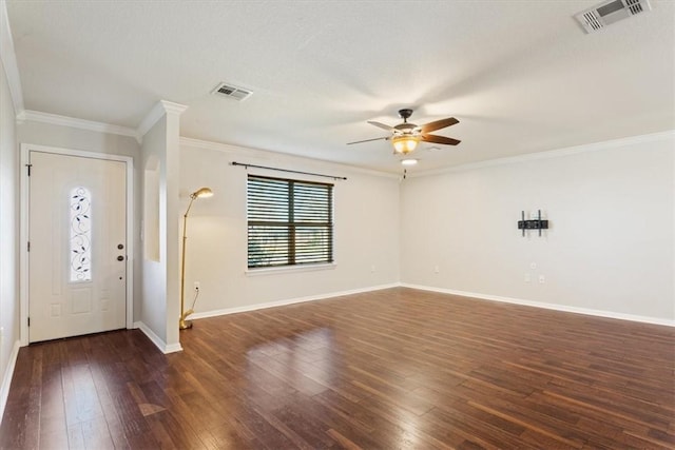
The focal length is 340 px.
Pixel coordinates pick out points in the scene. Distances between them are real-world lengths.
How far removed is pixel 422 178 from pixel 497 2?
223 inches

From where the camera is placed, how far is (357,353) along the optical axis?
356cm

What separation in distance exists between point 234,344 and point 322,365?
1182mm

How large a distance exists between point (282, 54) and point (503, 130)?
3.23 meters

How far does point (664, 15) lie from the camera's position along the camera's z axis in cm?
216

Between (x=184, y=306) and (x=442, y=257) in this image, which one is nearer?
(x=184, y=306)

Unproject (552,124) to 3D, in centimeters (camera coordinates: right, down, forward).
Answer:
(269, -125, 431)

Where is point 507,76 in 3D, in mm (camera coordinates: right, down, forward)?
(1471, -1284, 2975)

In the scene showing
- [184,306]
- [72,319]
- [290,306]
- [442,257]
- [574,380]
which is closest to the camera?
[574,380]

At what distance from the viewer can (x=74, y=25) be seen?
223cm

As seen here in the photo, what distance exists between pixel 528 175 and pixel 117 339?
657cm

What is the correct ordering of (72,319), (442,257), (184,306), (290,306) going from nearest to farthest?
(72,319) → (184,306) → (290,306) → (442,257)

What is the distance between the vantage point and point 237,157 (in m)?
5.45

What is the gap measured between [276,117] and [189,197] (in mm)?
1921

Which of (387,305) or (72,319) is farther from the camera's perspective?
(387,305)

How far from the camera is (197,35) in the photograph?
2346mm

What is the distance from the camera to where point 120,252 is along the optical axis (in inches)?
173

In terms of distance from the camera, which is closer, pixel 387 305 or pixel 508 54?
pixel 508 54

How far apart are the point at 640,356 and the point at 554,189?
2972 mm

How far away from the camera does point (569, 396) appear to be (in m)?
2.60

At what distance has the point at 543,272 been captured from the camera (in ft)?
18.9

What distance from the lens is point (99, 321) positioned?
4.25m

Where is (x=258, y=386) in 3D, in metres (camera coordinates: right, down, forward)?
(-0.64, 1.32, 2.81)
